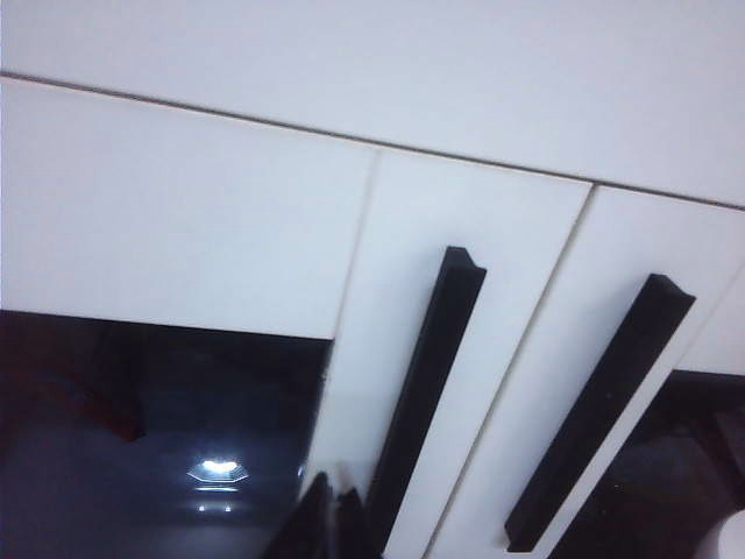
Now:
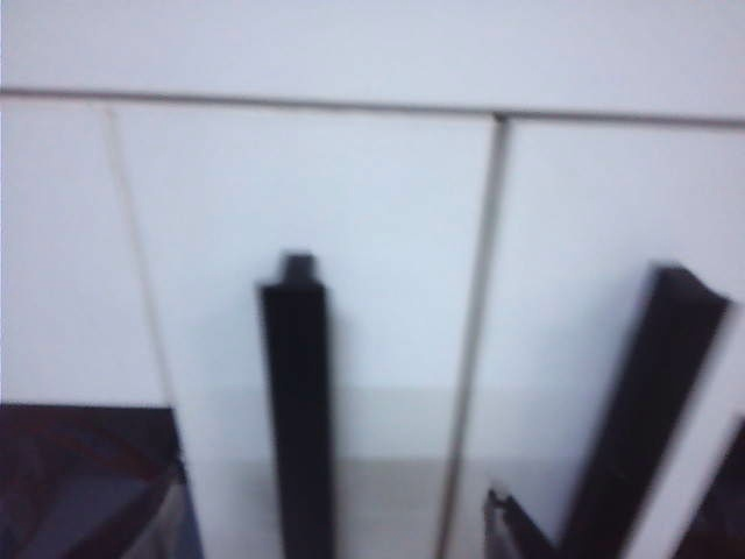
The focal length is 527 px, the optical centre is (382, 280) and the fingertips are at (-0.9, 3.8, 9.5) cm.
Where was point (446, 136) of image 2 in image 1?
[563, 190]
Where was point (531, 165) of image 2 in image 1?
[602, 212]
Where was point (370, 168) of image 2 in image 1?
[516, 202]
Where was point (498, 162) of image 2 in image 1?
[584, 209]
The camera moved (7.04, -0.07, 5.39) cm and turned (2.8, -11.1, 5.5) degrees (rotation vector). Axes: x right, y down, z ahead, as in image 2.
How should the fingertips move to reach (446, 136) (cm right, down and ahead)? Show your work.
Same point in image 1: (563, 190)
Lens distortion: small
Without the rotation = (563, 190) rotated by (-2.8, 11.1, -5.5) degrees = (675, 186)
Parallax in x = 675 - 446 = 229 px
Pixels from centre = 675 - 382 = 293 px
Depth = (focal length × move right - pixels from centre × move ahead) / parallax = (527 × 7.04 - 293 × 5.39) / 229 = (3710.08 - 1579.27) / 229 = 2130.81 / 229 = 9.3 cm
Right of the camera = (x - centre x) × depth / focal length = (446 - 382) × 9.3 / 527 = 1.1 cm
Down from the camera = (y - centre y) × depth / focal length = (136 - 280) × 9.3 / 527 = -2.5 cm
Offset = (right, down, depth) - fingertips = (1.1, -2.5, 9.3) - (-0.9, 3.8, 9.5) = (2.0, -6.3, -0.2) cm
Would the fingertips close on that exact spot? no
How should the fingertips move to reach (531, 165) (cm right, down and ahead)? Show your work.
Same point in image 1: (602, 212)
Lens distortion: small
Without the rotation = (602, 212) rotated by (-2.8, 11.1, -5.5) degrees = (725, 204)
Parallax in x = 725 - 531 = 194 px
Pixels from centre = 725 - 382 = 343 px
Depth = (focal length × move right - pixels from centre × move ahead) / parallax = (527 × 7.04 - 343 × 5.39) / 194 = (3710.08 - 1848.77) / 194 = 1861.31 / 194 = 9.6 cm
Right of the camera = (x - centre x) × depth / focal length = (531 - 382) × 9.6 / 527 = 2.7 cm
Down from the camera = (y - centre y) × depth / focal length = (165 - 280) × 9.6 / 527 = -2.1 cm
Offset = (right, down, depth) - fingertips = (2.7, -2.1, 9.6) - (-0.9, 3.8, 9.5) = (3.6, -5.9, 0.1) cm
Would the fingertips close on that exact spot? no
